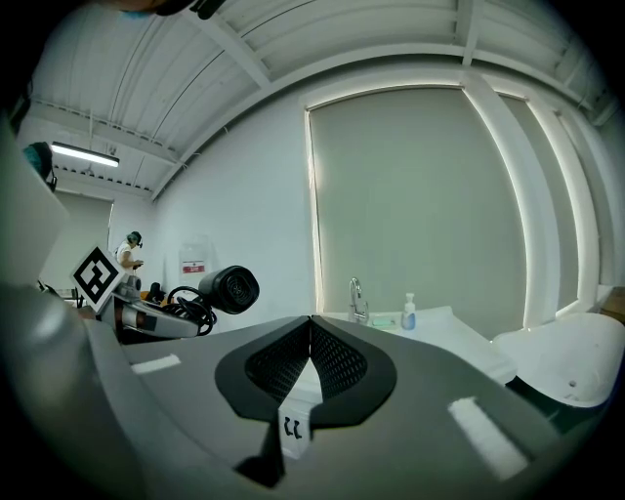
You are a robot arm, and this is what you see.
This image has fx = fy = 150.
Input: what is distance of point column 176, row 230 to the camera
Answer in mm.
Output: Roughly 1756 mm
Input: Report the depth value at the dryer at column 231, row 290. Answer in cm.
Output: Roughly 18.8 cm
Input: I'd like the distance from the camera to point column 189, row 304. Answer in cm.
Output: Roughly 18.7 cm
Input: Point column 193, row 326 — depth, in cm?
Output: Roughly 17.7 cm
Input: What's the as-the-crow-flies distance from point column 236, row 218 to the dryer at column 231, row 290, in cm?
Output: Roughly 112.9 cm
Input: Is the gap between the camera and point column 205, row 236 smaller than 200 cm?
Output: Yes
